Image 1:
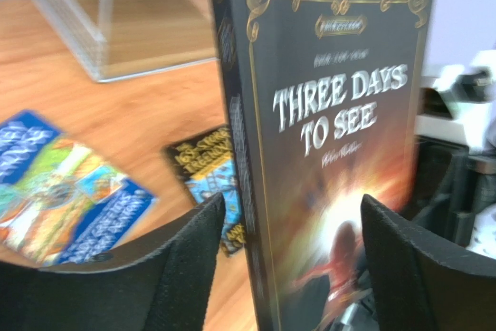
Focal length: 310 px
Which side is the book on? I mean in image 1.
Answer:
left
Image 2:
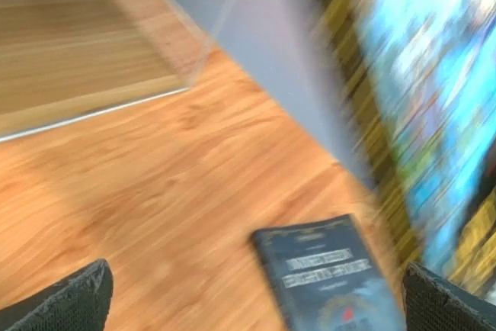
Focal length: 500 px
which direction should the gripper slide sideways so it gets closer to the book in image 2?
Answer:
right
